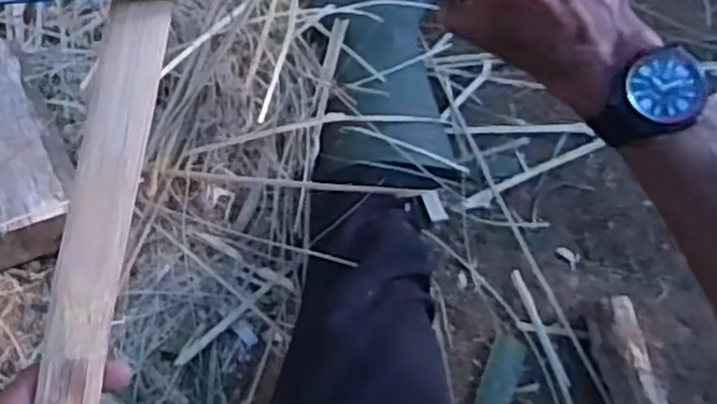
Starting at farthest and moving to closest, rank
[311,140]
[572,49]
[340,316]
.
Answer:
[311,140] > [340,316] > [572,49]

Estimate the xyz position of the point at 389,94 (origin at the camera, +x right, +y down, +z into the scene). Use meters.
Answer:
(0.032, -0.134, 0.953)

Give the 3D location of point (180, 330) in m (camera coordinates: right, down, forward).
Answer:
(-0.215, 0.154, 0.890)

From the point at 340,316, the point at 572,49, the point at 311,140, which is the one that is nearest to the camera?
the point at 572,49

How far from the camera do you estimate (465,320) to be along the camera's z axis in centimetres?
97.3

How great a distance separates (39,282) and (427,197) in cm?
51.5

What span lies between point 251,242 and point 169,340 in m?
0.15

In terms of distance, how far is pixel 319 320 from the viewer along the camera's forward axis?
2.406 feet

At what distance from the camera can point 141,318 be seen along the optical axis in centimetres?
88.3

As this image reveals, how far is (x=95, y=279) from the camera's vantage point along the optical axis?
0.31 meters

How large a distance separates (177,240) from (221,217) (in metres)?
0.06

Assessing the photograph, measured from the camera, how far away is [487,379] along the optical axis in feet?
3.10

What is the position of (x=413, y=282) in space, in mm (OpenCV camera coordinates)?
(48, 78, 790)

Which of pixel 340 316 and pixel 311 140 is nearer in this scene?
pixel 340 316

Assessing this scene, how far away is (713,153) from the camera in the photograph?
0.41 m

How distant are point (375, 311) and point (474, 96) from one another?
0.47m

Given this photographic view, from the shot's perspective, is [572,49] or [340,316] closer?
[572,49]

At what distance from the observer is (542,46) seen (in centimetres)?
41.3

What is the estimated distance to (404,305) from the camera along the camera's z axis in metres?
0.75

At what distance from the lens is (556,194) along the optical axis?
1068mm

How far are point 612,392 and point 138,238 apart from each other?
22.02 inches

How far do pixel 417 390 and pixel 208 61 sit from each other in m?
0.44
